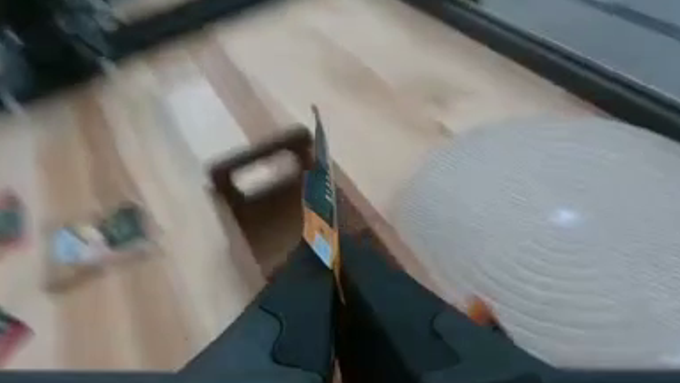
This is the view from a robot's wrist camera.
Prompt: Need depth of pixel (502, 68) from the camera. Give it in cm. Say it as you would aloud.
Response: forty-nine centimetres

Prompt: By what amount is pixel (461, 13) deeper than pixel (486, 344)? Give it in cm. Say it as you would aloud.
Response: forty-seven centimetres

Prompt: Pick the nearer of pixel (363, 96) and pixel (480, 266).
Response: pixel (480, 266)

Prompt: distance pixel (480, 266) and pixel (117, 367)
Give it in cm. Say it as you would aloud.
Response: twenty-two centimetres

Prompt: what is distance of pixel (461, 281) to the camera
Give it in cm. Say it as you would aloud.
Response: thirty-three centimetres

